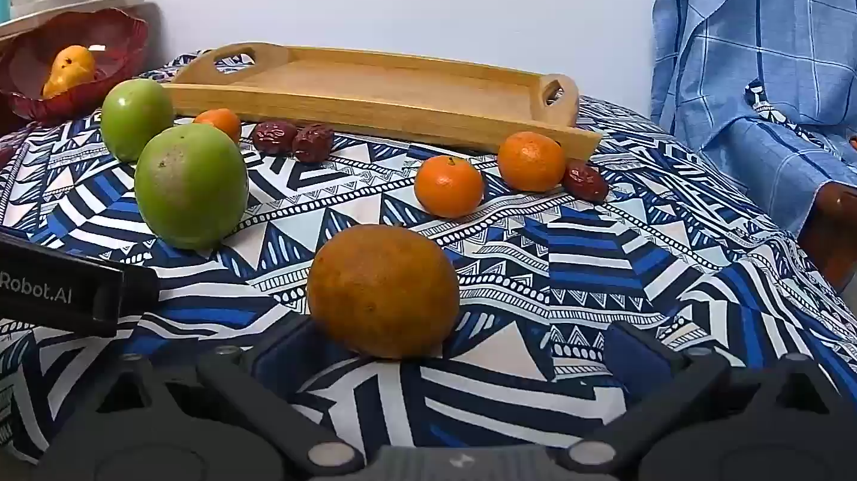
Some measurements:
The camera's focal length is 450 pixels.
gripper opening for the brown-orange fruit at pixel [383, 290] (cm): 5
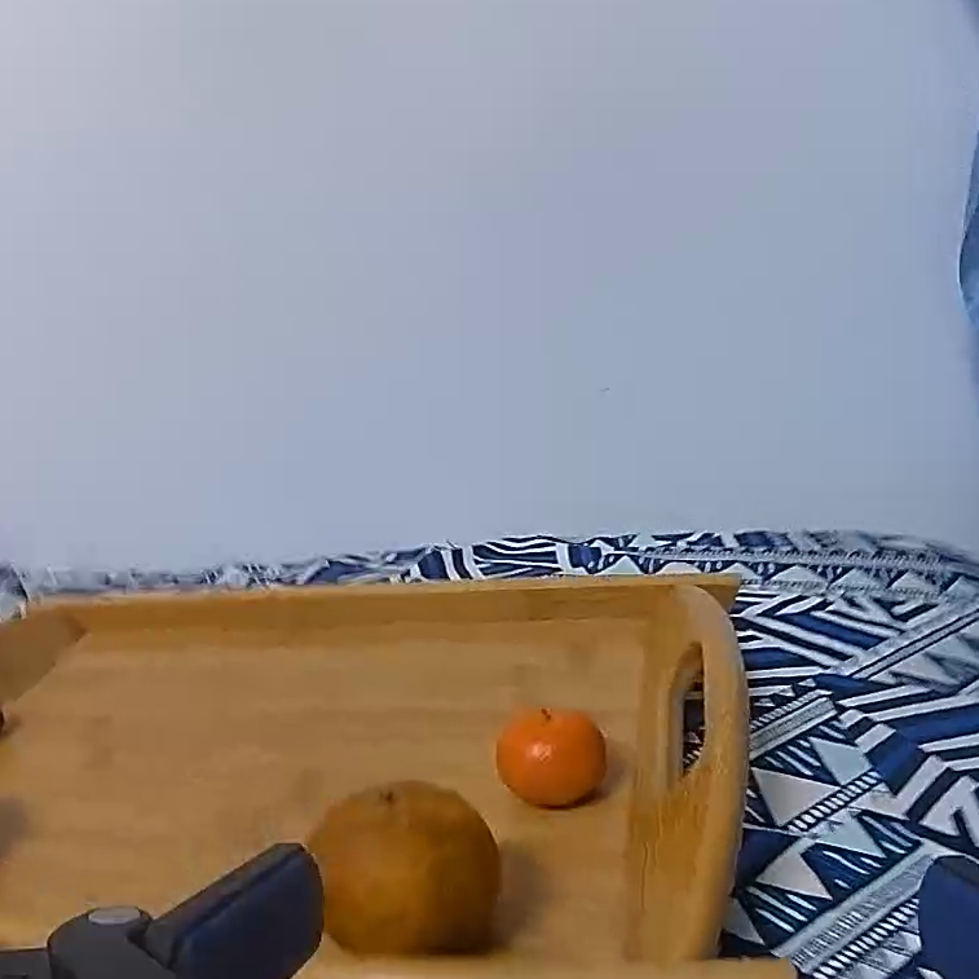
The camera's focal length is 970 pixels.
gripper opening for the small tangerine at pixel [551, 755] (cm): 4
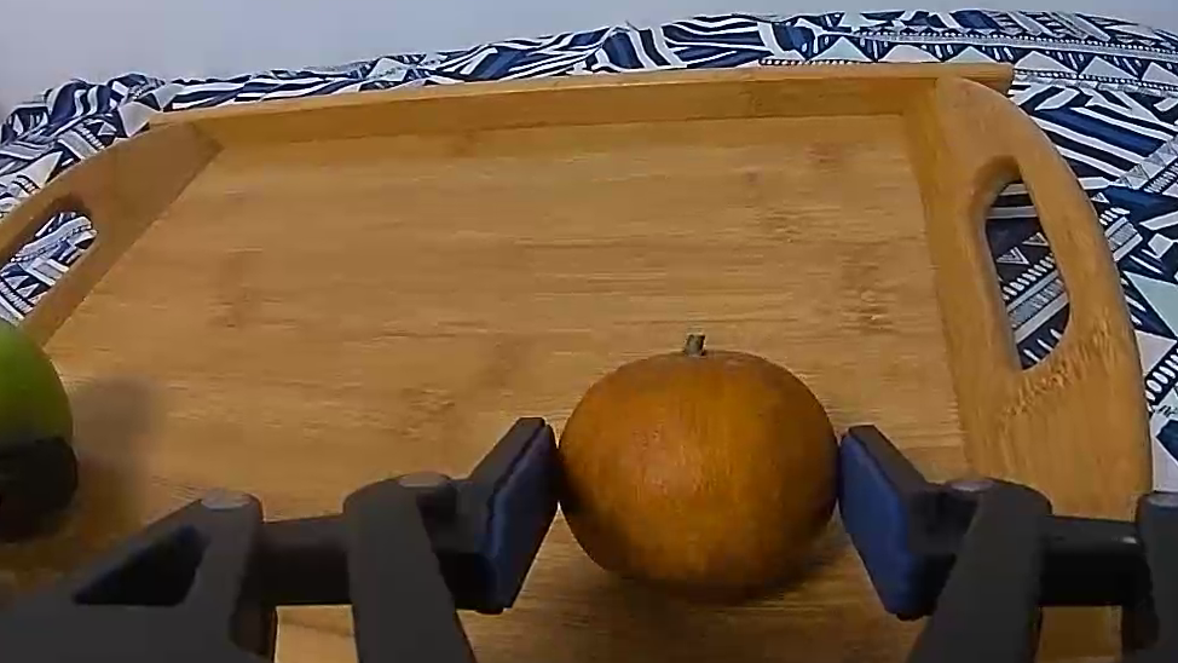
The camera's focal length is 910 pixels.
gripper opening for the brownish orange at pixel [699, 467] (cm): 4
